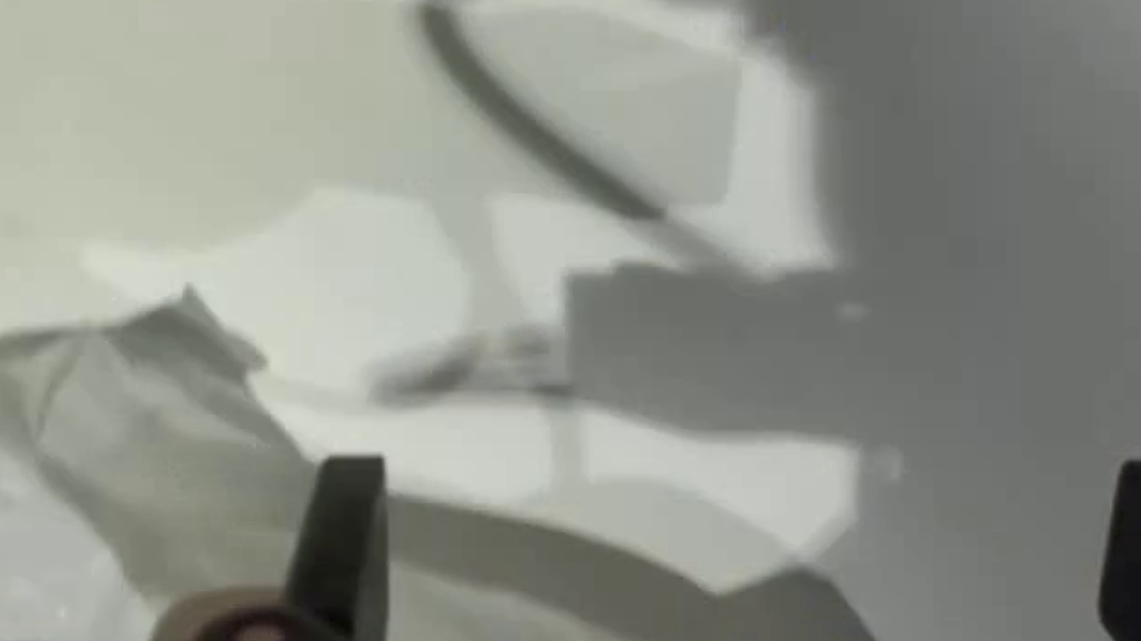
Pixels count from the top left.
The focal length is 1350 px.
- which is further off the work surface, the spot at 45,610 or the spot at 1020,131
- The spot at 45,610.
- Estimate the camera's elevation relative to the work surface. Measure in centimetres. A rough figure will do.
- About 26 centimetres.
